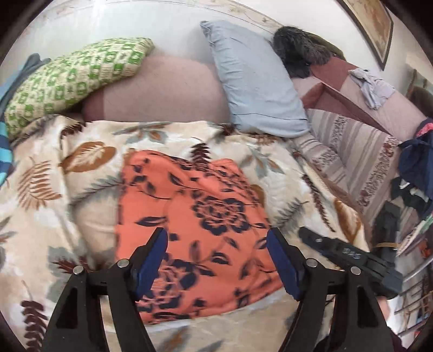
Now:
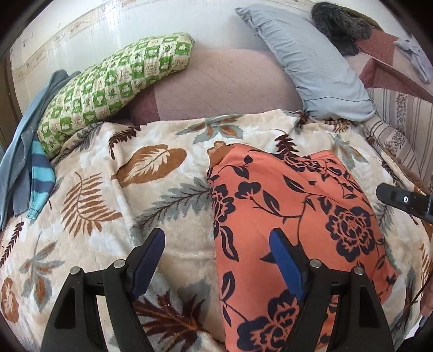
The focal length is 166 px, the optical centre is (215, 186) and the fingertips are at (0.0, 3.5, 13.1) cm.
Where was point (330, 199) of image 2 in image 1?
[205, 191]
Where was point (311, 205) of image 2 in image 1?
[182, 193]
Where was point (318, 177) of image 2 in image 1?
[201, 175]
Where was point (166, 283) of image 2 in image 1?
[86, 248]
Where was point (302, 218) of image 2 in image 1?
[172, 200]
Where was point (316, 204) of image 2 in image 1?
[187, 193]
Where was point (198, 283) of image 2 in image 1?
[107, 249]
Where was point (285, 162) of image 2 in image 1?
[178, 163]
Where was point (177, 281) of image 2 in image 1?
[93, 246]
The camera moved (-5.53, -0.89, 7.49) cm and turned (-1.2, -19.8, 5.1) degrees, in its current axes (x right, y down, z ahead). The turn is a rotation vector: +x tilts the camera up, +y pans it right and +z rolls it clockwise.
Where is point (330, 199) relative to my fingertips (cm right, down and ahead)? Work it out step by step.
In image 1: (205, 191)
Lens distortion: too large to triangulate
Depth ≈ 16.1 cm
Right of the camera ≈ 13.5 cm
Down from the camera ≈ 1.5 cm
Offset = (right, down, depth) - fingertips = (13.5, 1.5, 16.1) - (0.0, 3.5, 13.1) = (13.5, -2.0, 3.0) cm
Would the fingertips close on that exact spot? no
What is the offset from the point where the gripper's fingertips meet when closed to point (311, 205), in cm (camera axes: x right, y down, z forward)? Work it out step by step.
In image 1: (182, 193)
Lens distortion: too large to triangulate
Depth ≈ 15.4 cm
Right of the camera ≈ 10.1 cm
Down from the camera ≈ 2.0 cm
Offset = (right, down, depth) - fingertips = (10.1, 2.0, 15.4) - (0.0, 3.5, 13.1) = (10.1, -1.5, 2.3) cm
Would the fingertips close on that exact spot? no
